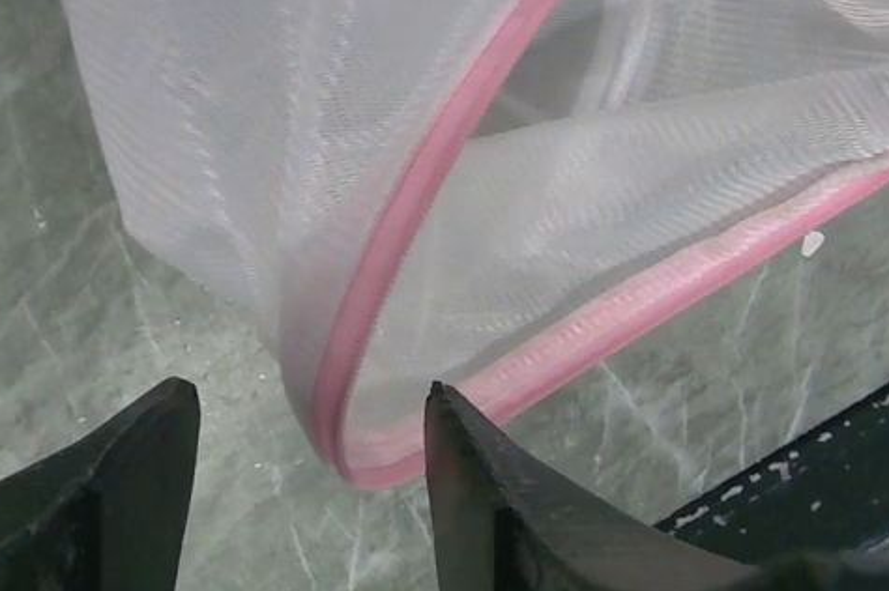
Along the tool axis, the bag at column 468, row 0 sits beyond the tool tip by 4.0 cm.
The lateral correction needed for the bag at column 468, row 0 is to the right.
